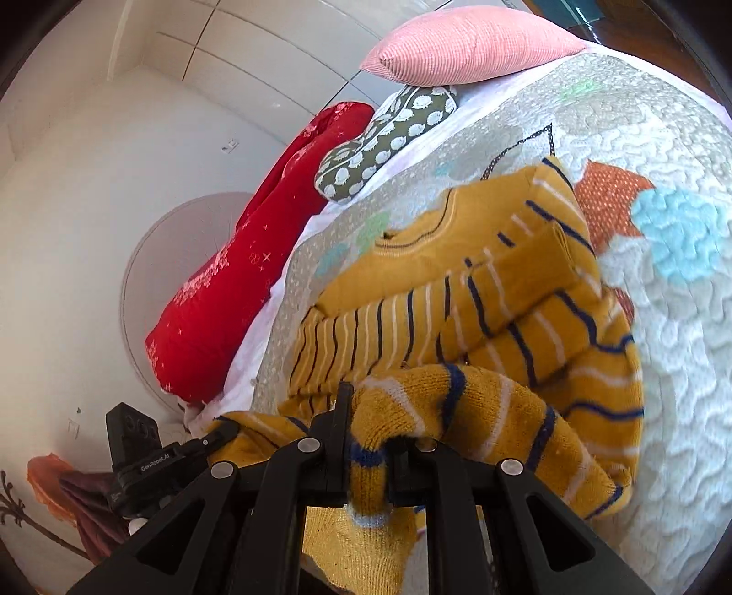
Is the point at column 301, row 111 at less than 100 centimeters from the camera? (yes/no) no
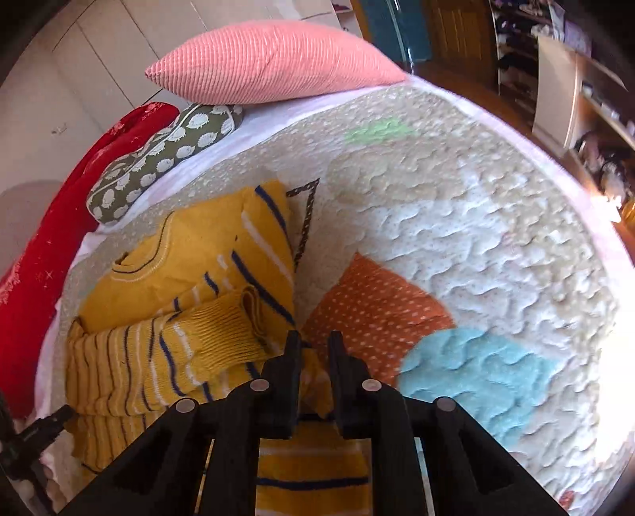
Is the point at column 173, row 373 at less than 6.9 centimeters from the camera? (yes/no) no
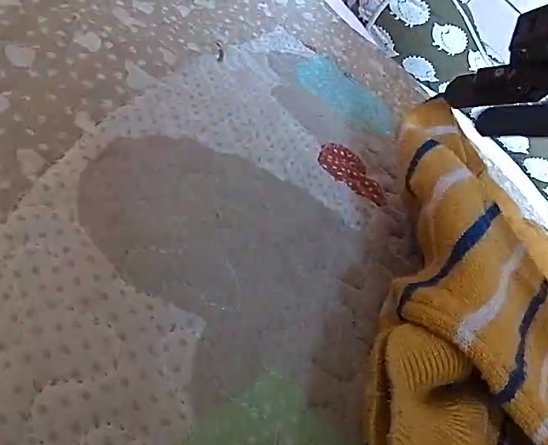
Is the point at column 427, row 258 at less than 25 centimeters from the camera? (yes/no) yes
